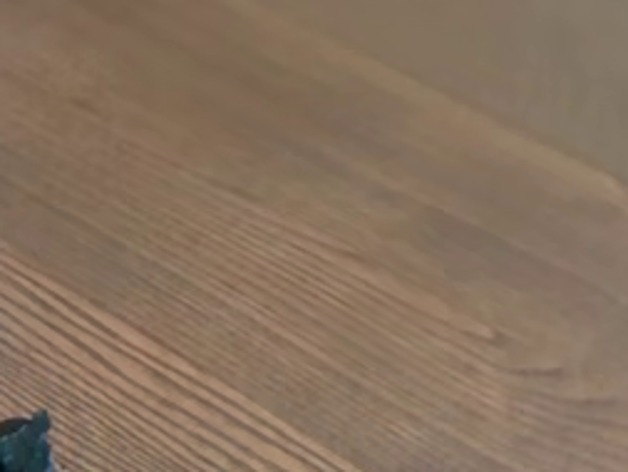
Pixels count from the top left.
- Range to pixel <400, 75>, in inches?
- The depth is 25.5 inches.
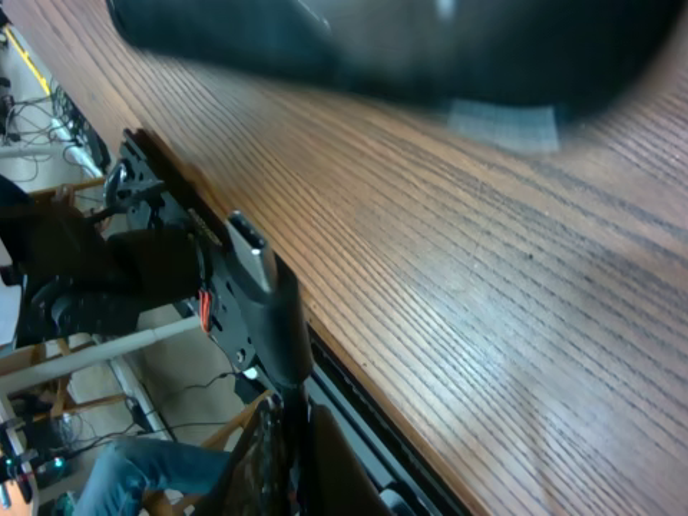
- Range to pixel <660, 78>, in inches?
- The depth is 7.5 inches.
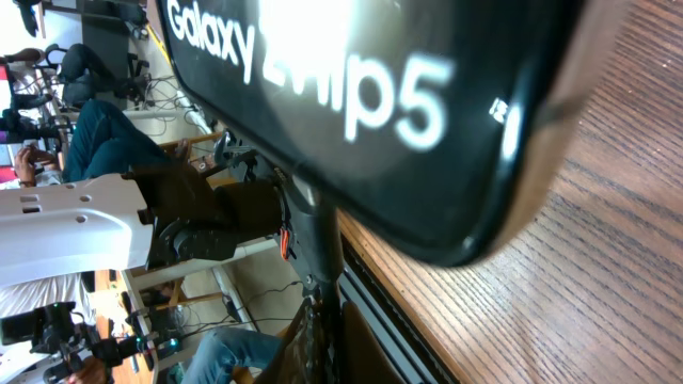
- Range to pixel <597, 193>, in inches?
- The depth is 7.6 inches.
